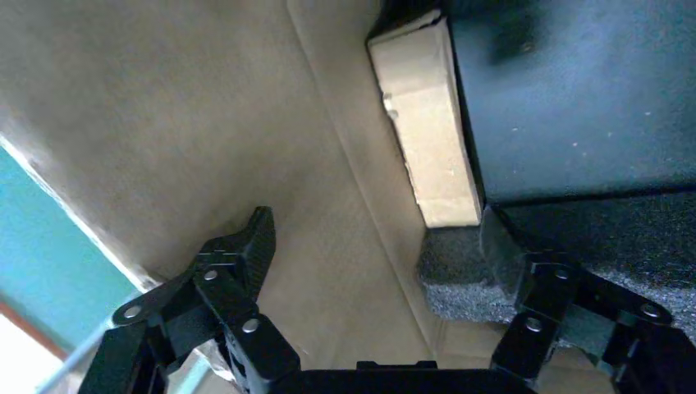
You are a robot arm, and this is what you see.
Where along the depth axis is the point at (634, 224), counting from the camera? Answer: roughly 26.0 centimeters
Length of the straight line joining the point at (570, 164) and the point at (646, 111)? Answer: roughly 5.7 centimeters
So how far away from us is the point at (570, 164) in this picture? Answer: roughly 27.8 centimeters
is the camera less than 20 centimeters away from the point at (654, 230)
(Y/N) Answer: N
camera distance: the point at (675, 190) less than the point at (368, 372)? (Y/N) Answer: N
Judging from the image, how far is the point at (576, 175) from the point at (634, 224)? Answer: roughly 5.2 centimeters
